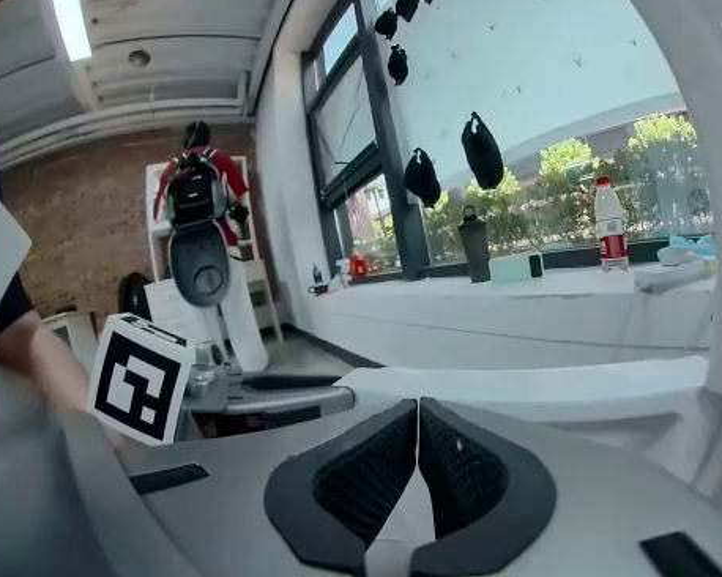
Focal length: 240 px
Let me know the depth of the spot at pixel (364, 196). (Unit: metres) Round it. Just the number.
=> 1.4
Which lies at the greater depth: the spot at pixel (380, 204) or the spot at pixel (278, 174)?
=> spot at pixel (278, 174)
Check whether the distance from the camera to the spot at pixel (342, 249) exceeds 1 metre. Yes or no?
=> Yes
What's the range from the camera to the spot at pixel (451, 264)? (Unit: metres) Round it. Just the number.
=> 0.9
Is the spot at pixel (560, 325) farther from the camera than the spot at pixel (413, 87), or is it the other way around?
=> spot at pixel (413, 87)
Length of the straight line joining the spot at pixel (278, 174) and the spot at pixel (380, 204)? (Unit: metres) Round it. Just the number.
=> 1.0
